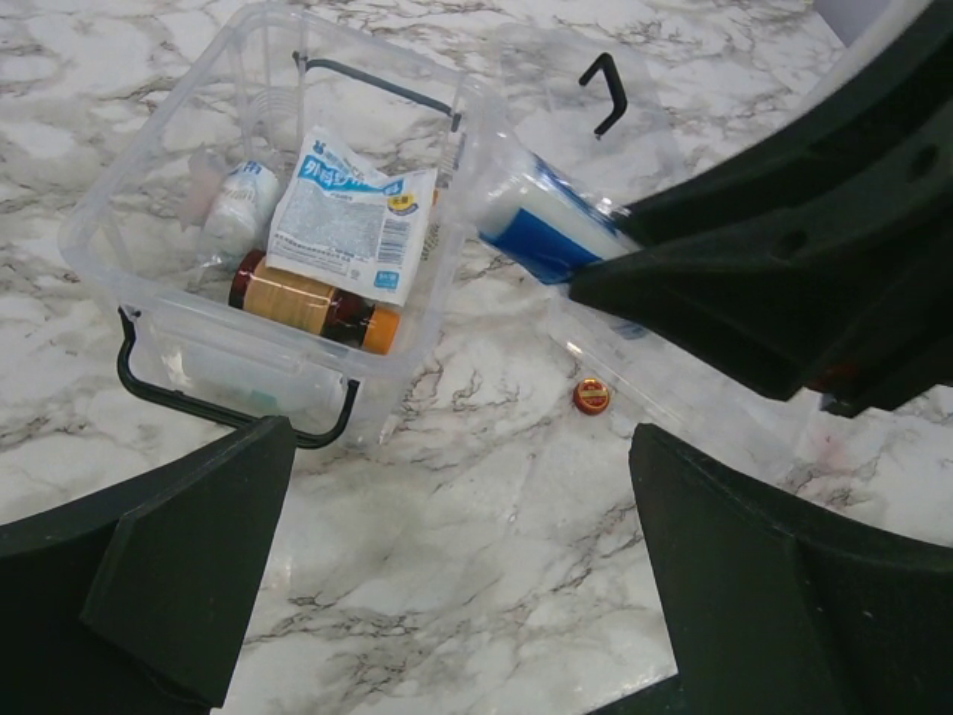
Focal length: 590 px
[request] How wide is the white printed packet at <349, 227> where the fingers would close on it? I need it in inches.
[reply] The white printed packet at <349, 227>: about 3.4in.
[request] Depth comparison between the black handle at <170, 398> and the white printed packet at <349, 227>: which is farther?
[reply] the white printed packet
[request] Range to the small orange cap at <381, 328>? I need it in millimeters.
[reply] Estimated at 362mm.
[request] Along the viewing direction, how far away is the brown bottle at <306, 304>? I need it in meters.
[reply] It's roughly 0.346m from the lens.
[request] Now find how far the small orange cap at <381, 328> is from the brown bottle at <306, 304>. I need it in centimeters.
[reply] It comes to 4.7cm.
